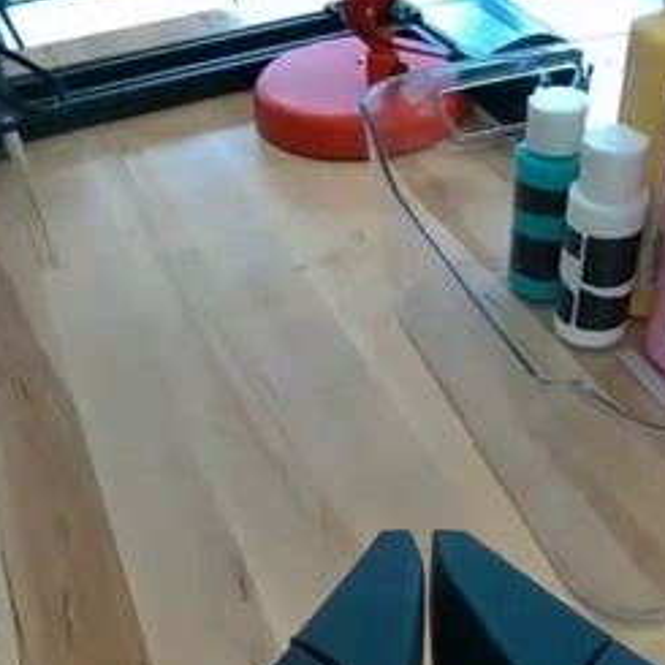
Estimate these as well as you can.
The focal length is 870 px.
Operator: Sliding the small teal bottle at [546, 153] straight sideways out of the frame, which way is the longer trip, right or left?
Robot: left
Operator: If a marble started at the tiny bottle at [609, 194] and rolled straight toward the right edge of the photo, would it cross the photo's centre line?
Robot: no
